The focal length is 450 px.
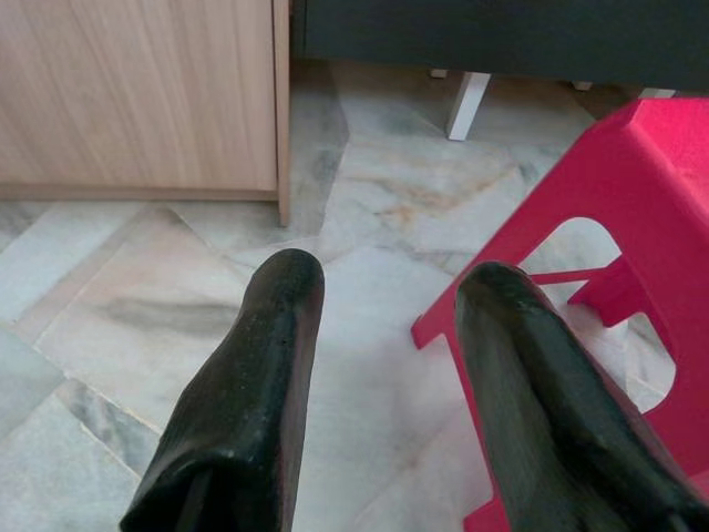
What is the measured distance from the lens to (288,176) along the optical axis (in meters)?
0.699

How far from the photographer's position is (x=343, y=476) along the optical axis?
0.566 m

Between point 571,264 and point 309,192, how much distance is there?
501 millimetres

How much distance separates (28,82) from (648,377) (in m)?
0.949

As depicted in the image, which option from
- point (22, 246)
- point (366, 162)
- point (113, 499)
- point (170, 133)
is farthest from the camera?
point (366, 162)

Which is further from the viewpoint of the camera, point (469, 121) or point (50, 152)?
point (469, 121)

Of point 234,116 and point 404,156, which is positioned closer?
point 234,116

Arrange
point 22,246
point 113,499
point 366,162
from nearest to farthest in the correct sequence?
1. point 113,499
2. point 22,246
3. point 366,162

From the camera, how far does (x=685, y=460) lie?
0.286m

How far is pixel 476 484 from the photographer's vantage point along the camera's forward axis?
582 mm

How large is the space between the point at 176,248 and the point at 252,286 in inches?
27.52

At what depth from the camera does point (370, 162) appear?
90.5 centimetres

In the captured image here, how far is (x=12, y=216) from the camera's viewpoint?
724 millimetres

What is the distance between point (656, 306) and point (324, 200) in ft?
2.001

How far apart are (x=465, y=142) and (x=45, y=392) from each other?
2.848 feet

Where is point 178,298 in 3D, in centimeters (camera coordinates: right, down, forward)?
(-27.4, 5.5, 68.1)

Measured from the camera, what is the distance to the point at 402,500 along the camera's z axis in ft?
1.837

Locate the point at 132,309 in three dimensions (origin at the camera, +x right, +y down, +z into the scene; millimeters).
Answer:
(-335, 70, 661)

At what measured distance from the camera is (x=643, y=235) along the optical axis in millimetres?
308

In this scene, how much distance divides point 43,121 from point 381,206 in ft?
1.722

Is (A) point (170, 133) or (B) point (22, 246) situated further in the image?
(B) point (22, 246)

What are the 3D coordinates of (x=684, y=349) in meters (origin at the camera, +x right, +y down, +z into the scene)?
(0.204, 0.055, 0.283)

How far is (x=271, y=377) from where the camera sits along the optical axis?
0.199 feet
